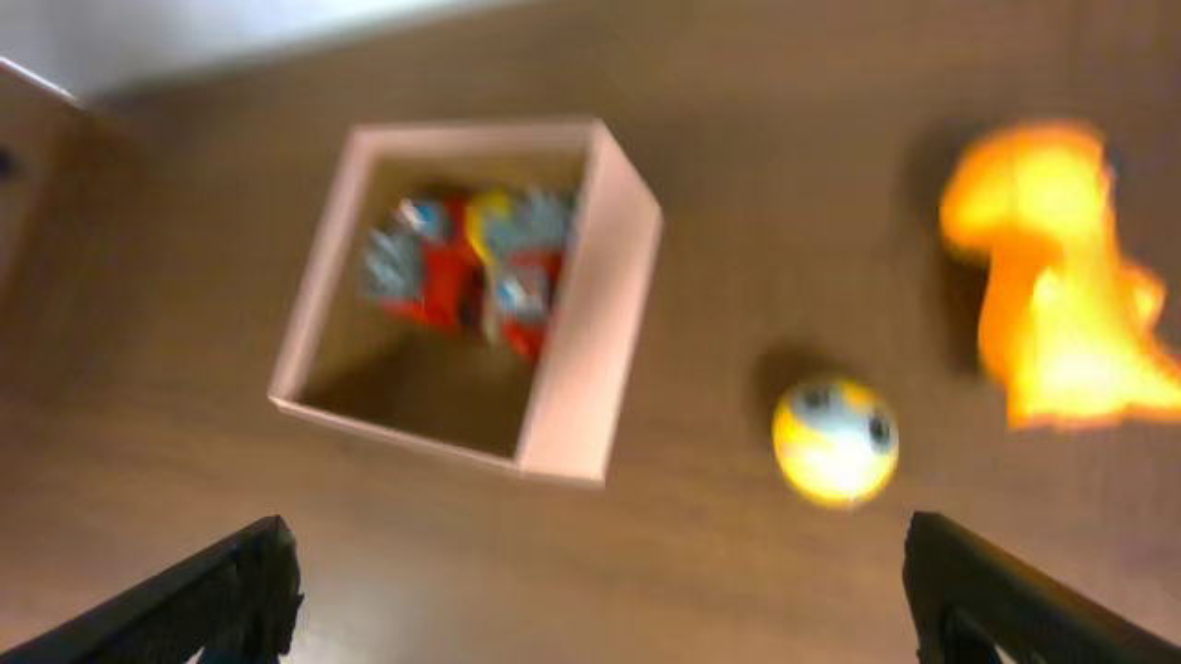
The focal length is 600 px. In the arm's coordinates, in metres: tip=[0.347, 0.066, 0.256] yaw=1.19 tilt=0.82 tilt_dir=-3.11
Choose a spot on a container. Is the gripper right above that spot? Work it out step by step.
Container: at (576, 351)
Where the gripper would land: (775, 527)
Offset right in the image ≈ -0.086 m
Offset up in the image ≈ 0.089 m
Image right, in the arm's axes = (cos(yaw), sin(yaw)) = (cos(1.19), sin(1.19)) = (0.372, 0.928)
Image up, in the arm's axes = (-sin(yaw), cos(yaw)) = (-0.928, 0.372)
Move = offset right × image right + offset up × image up = -0.086 × (0.372, 0.928) + 0.089 × (-0.928, 0.372) = (-0.115, -0.047) m
Target = tip + move = (0.347, 0.066) + (-0.115, -0.047) = (0.232, 0.019) m
Distance to move = √((-0.115)² + (-0.047)²) = 0.124 m
Lined up (within 0.02 m)? 0.124 ≥ 0.02, so no
